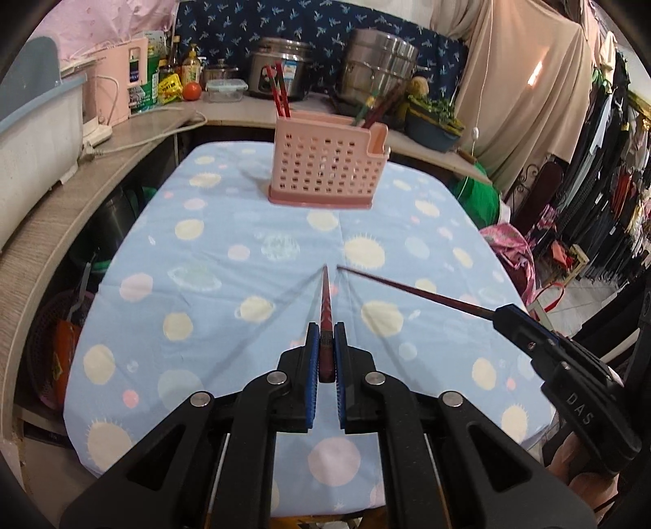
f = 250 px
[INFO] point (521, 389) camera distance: 24.2 cm
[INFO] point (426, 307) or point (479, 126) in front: point (426, 307)
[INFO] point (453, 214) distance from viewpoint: 51.9 cm
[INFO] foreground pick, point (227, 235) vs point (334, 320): point (334, 320)
